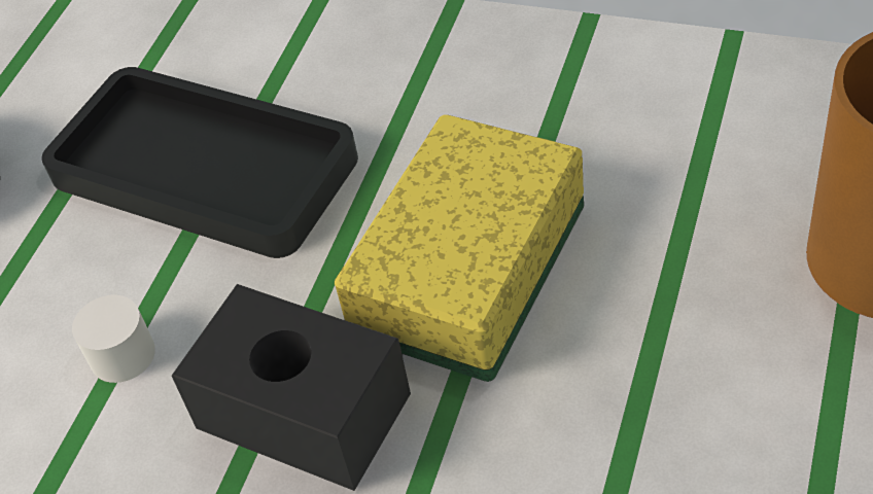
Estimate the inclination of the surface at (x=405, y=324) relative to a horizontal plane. approx. 90°
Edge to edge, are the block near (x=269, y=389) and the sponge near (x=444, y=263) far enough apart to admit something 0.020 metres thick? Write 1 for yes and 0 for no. 0
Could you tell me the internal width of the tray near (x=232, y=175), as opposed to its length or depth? approx. 0.051 metres
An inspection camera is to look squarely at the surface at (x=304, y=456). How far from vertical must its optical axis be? approx. 90°
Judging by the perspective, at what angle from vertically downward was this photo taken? approx. 41°
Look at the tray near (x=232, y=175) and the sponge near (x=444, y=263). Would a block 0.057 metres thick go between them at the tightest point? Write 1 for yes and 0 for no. 0
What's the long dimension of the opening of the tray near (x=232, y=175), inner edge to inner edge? approx. 0.104 metres
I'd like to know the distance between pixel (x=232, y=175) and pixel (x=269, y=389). approx. 0.125 metres
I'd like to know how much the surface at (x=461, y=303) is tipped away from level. approx. 0°
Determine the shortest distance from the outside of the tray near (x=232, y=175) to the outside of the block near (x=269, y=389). approx. 0.036 metres
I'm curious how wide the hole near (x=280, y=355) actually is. approx. 0.020 metres
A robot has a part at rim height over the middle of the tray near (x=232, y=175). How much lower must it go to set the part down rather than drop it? approx. 0.008 metres
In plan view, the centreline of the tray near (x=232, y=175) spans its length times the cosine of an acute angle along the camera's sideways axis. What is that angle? approx. 26°
